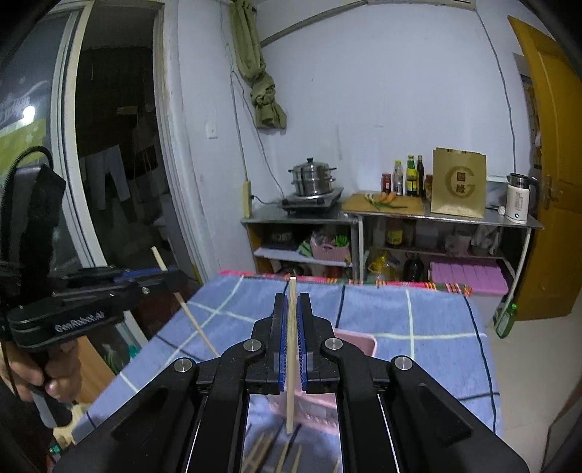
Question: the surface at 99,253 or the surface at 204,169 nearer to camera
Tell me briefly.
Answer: The surface at 99,253, it seems.

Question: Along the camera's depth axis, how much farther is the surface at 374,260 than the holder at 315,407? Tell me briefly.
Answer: Roughly 47.9 inches farther from the camera.

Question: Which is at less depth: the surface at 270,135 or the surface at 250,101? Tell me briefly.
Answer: That's the surface at 250,101.

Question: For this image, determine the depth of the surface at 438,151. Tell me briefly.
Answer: 31.5 inches from the camera.

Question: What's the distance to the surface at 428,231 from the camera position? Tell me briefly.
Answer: It's about 48.6 inches away.

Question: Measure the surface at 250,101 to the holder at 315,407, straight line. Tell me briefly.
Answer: Straight line: 67.7 inches.

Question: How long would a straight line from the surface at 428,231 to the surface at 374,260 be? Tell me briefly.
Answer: Around 16.5 inches, point to point.

